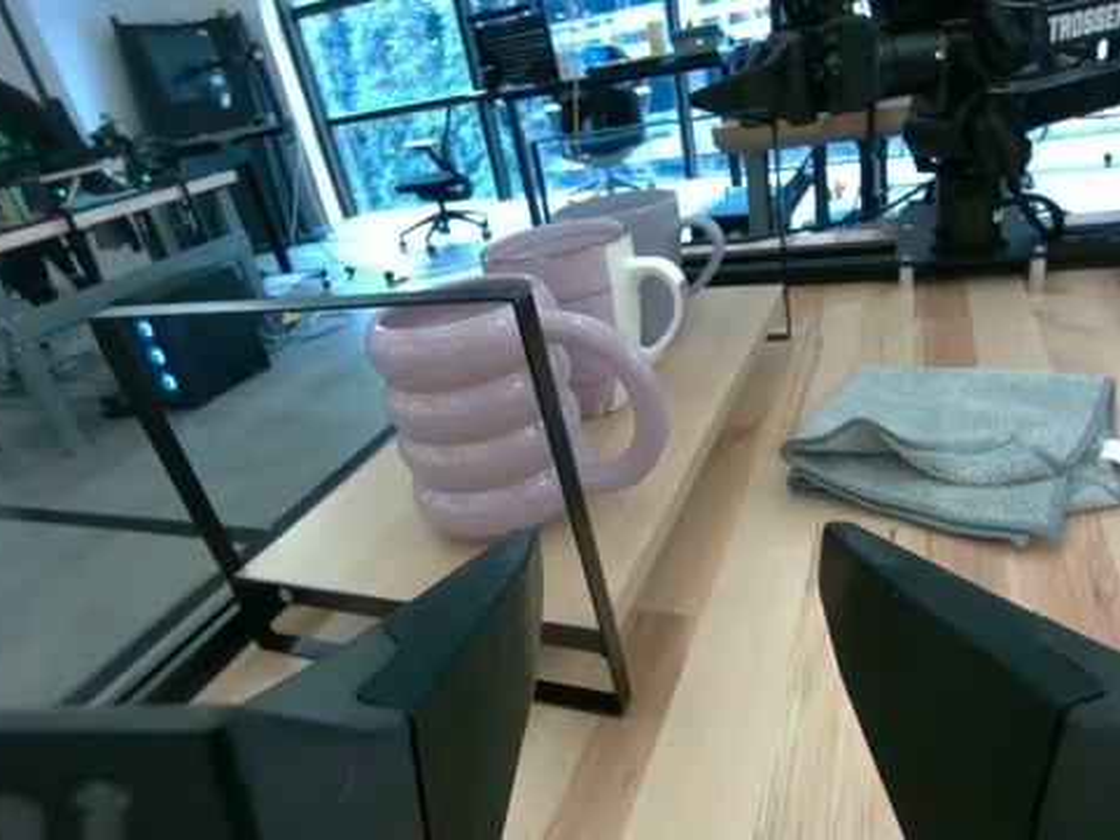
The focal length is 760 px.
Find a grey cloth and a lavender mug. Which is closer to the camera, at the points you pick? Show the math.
Grey cloth: pixel (960, 446), depth ≈ 40.4 cm
Lavender mug: pixel (442, 348), depth ≈ 30.5 cm
Compare the depths: 30.5 < 40.4
Answer: lavender mug
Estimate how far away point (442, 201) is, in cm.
485.6
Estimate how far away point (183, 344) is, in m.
3.090
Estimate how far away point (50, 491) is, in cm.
270.7
